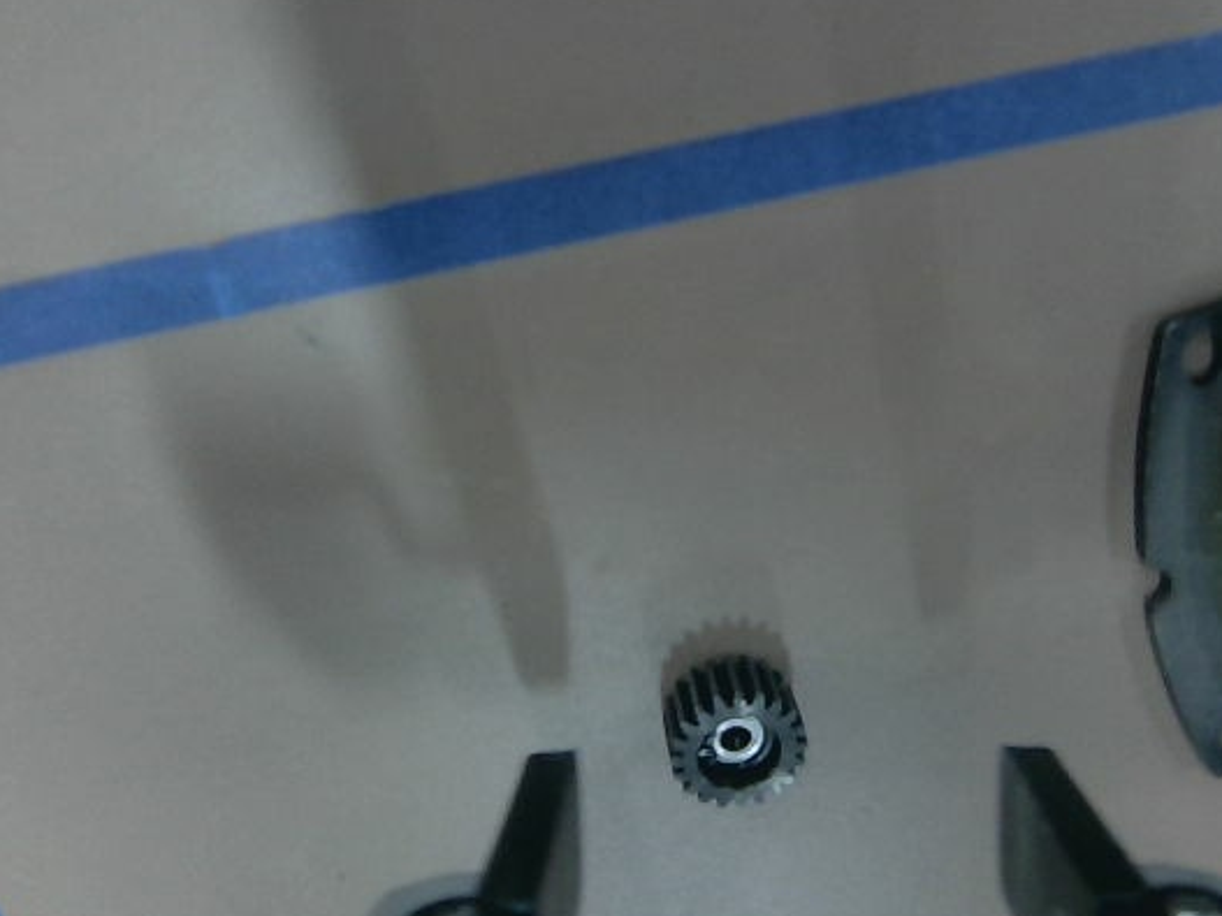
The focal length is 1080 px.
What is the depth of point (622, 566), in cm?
16.4
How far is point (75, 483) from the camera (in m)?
0.146
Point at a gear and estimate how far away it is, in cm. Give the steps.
Location: (736, 731)
Edge pixels: (730, 656), (740, 800)
Apparent size = √((740 - 730)² + (800 - 656)²) = 144 px
Real size ≈ 2.3 cm
Depth = focal length × real size / apparent size = 1080 × 2.3 / 144 = 17.2 cm
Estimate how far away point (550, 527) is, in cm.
15.9
